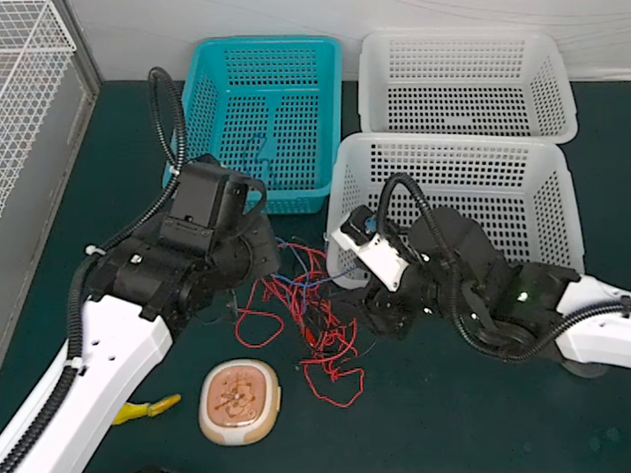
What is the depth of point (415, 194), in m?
0.56
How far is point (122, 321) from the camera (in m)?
0.49
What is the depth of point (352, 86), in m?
1.10
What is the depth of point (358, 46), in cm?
116.4
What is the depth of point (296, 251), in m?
0.85
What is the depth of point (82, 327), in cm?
49.0
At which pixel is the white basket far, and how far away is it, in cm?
(504, 85), 123.3 cm
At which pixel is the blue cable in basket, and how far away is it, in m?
(279, 151), 1.134 m
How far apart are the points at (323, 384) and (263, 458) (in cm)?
11.4
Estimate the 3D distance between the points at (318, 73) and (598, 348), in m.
0.78
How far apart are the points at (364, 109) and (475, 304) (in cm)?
51.6
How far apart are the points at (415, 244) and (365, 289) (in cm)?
11.3
